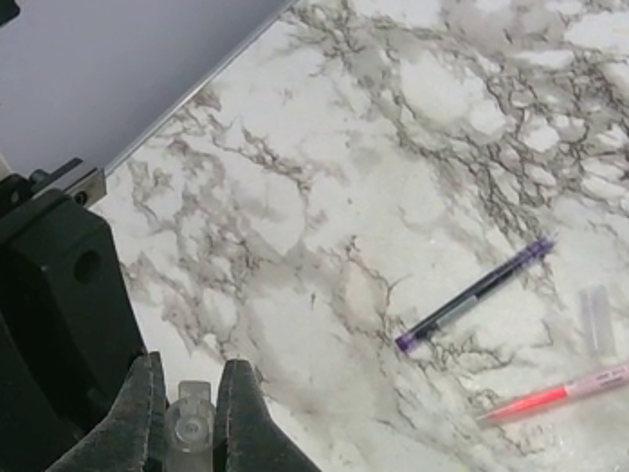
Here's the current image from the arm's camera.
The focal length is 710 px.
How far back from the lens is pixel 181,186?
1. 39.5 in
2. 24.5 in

2. 24.5 in

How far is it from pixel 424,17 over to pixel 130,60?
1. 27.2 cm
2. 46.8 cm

1. 27.2 cm

